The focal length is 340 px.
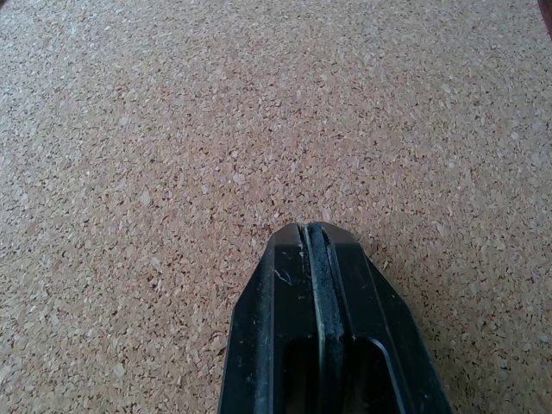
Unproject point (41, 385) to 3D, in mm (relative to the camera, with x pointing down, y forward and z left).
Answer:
(49, 93, 65)

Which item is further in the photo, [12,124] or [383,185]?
[12,124]

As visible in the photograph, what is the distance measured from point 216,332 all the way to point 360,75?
11.0 cm

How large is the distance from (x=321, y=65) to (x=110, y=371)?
0.432 feet

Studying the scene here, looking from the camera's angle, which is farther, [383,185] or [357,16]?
[357,16]

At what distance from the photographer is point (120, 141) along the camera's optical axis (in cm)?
12.9

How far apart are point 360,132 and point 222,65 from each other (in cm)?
6.6

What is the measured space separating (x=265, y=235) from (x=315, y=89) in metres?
0.065

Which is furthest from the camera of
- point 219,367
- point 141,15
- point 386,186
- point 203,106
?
point 141,15

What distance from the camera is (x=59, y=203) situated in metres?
0.119

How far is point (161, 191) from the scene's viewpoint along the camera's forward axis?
0.119 m

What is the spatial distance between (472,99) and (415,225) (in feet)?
0.196

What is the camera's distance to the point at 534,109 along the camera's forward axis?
0.409ft

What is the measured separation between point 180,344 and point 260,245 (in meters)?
0.037

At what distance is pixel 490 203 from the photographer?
0.109 meters

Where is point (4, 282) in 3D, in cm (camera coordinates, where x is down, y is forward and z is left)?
(2.4, 10.7, 8.7)

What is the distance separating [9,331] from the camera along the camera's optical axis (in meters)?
0.100

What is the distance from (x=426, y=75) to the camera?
0.135m

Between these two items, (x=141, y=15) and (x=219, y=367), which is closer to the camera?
(x=219, y=367)

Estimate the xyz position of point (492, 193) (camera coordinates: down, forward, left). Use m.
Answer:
(-0.005, 0.111, -0.071)

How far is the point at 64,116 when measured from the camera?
0.450 ft

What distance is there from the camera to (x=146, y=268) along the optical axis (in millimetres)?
106

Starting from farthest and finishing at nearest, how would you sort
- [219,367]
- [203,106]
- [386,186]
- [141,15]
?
[141,15]
[203,106]
[386,186]
[219,367]
